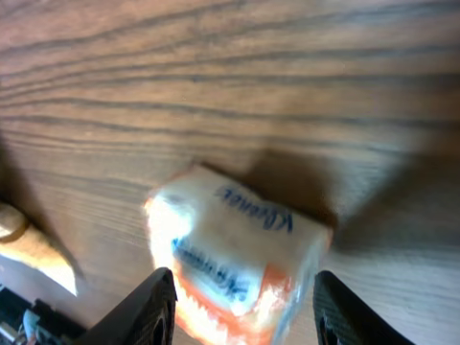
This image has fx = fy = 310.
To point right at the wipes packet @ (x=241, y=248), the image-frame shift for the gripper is up.
